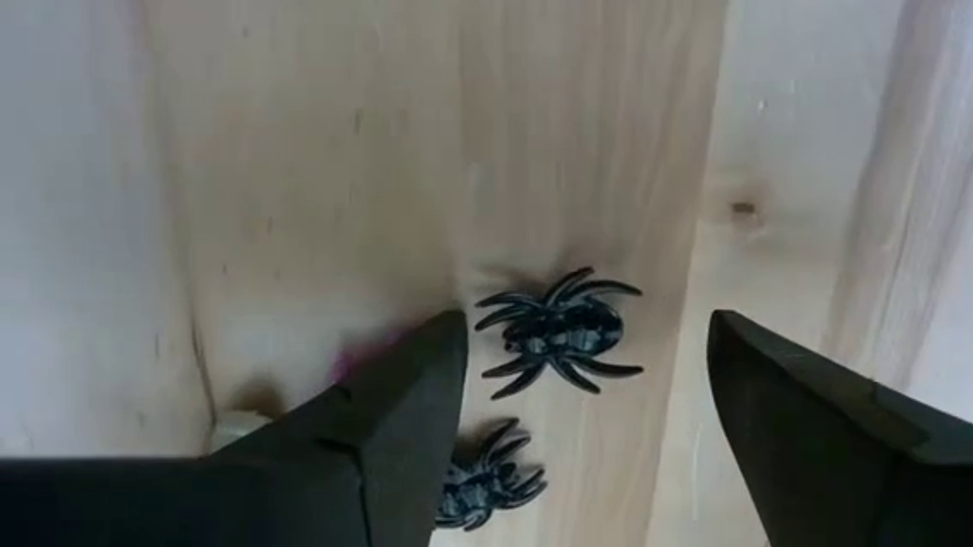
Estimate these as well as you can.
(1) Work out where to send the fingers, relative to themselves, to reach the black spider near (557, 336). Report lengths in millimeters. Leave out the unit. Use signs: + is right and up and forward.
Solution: (-8, +1, +1)
